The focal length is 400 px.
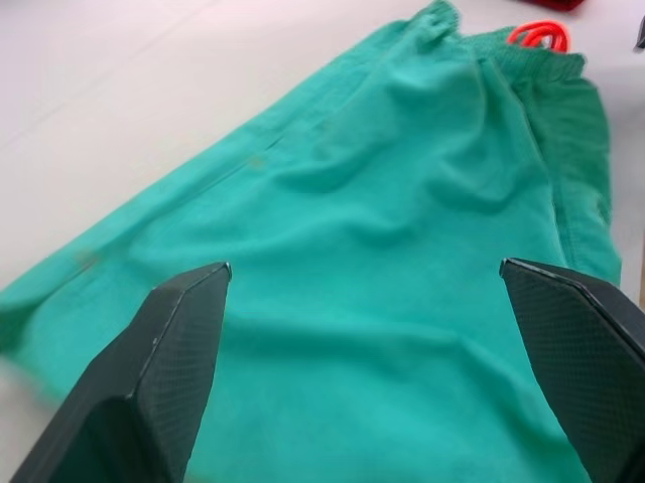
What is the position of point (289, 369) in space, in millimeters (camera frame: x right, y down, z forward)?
(-15, 59, 179)

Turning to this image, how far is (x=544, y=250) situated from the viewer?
216 millimetres

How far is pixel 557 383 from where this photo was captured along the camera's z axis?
0.077 metres

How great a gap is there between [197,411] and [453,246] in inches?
7.15

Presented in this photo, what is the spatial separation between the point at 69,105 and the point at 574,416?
34.9cm

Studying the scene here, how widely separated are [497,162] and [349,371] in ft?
0.534

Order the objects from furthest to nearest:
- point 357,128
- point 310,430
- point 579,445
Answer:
point 357,128 > point 310,430 > point 579,445

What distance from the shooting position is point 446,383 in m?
0.179

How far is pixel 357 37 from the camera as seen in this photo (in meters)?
0.343

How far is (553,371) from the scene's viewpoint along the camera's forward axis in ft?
0.256

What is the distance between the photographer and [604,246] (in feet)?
0.723

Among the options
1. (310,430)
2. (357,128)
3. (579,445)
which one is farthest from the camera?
(357,128)

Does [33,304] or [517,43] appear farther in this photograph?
[517,43]

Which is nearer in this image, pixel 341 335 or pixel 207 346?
pixel 207 346

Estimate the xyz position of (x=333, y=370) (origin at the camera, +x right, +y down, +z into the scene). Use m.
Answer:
(0.005, 0.059, 0.179)

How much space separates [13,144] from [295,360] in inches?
9.72

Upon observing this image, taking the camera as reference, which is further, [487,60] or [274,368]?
[487,60]

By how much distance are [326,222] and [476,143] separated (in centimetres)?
11.6

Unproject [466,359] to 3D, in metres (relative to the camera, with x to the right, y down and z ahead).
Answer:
(0.067, 0.056, 0.184)

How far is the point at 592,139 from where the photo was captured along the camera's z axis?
0.265 meters

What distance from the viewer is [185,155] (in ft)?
0.850

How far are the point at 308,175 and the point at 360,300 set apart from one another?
0.084m

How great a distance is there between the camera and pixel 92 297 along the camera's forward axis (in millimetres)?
194
